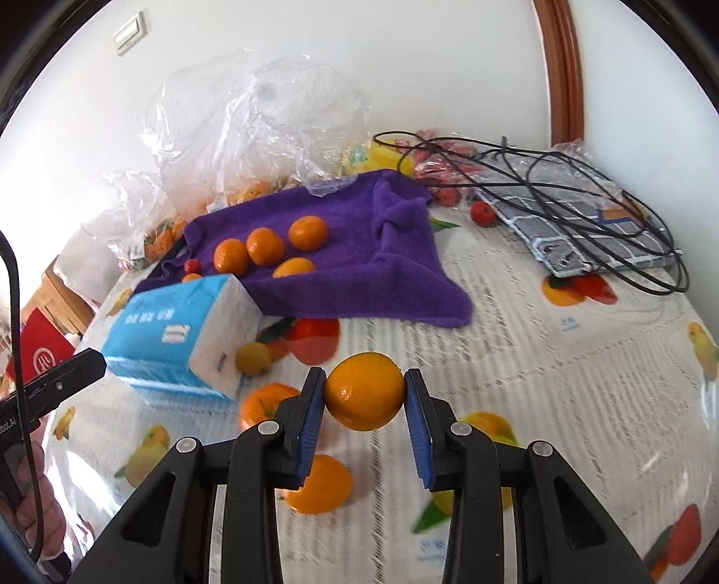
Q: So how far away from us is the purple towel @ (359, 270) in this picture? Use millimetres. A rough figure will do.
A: Approx. 195 mm
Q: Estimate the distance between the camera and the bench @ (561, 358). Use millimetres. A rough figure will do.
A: Approx. 148 mm
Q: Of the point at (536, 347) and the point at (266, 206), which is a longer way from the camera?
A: The point at (266, 206)
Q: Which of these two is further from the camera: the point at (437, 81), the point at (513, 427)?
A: The point at (437, 81)
